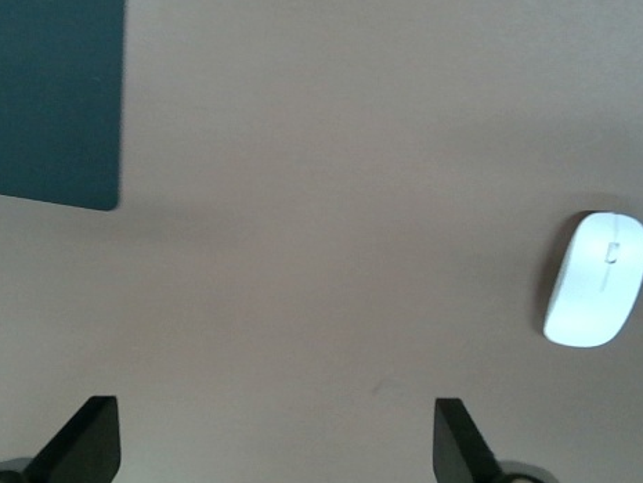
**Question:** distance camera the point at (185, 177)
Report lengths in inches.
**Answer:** 16.2 inches

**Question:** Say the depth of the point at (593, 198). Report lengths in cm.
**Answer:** 40.4 centimetres

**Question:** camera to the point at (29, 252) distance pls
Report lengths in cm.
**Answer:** 43.9 centimetres

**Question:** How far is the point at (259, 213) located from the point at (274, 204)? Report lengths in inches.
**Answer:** 0.6 inches

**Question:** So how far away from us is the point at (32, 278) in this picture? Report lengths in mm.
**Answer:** 447 millimetres

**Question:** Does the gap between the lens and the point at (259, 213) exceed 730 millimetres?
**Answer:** nope

